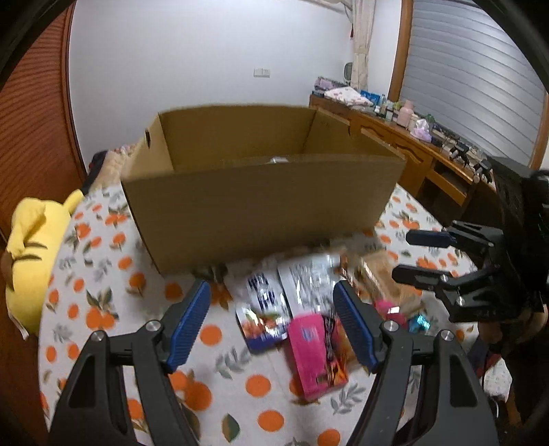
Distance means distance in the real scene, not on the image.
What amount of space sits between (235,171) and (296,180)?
5.5 centimetres

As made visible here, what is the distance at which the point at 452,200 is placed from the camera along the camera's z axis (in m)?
1.172

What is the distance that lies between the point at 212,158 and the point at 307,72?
7.006ft

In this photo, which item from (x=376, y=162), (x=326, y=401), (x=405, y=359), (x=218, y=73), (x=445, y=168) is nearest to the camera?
(x=405, y=359)

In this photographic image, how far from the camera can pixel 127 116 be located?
1.399 metres

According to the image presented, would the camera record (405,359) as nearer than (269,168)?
Yes

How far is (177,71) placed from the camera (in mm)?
1333

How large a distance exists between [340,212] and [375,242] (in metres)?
0.093

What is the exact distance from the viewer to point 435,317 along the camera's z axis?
0.191m

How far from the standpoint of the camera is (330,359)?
14.3cm

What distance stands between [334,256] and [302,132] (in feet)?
0.939

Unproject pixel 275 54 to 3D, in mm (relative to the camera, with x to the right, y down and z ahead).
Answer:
(19, -1685, 1542)

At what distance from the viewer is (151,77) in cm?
125.7

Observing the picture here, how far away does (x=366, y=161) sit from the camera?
191 mm

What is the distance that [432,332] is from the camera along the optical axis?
0.576 ft

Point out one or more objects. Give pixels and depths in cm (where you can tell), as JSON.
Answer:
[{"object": "pink box", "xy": [309, 350], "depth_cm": 14.6}, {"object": "yellow plush toy", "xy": [31, 254]}, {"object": "wooden sideboard", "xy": [419, 151], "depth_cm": 107.3}, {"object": "blue-white pack", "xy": [266, 302], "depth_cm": 18.3}, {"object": "open cardboard box", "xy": [261, 202], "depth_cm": 18.2}, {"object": "silvery white bag", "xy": [309, 278], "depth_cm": 19.3}]

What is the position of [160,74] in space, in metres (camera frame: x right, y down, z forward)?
(-0.989, -1.339, 1.282)
